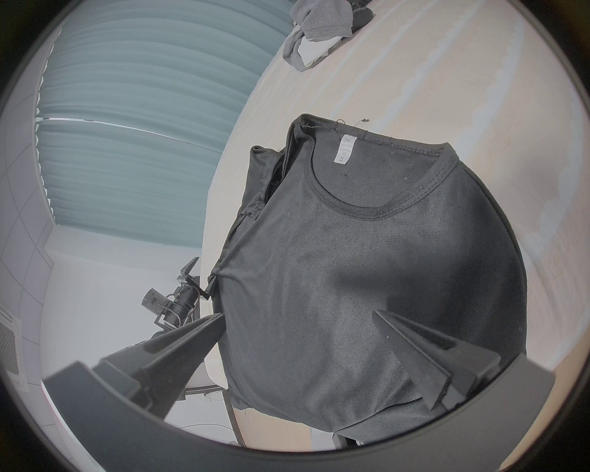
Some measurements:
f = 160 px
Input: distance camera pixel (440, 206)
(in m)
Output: 0.079
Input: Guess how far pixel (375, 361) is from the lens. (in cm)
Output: 9.3
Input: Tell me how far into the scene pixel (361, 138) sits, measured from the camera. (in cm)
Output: 13.4
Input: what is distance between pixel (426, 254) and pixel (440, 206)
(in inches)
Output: 1.3
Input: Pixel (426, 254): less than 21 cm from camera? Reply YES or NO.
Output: YES
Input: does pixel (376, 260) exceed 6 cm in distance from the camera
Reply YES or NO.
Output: YES
